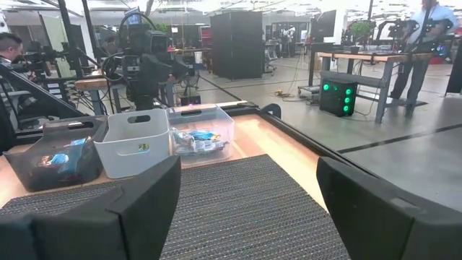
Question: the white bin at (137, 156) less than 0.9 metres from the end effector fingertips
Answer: yes

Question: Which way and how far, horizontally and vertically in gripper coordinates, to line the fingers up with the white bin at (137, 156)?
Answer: 0.189 metres left and 0.147 metres down

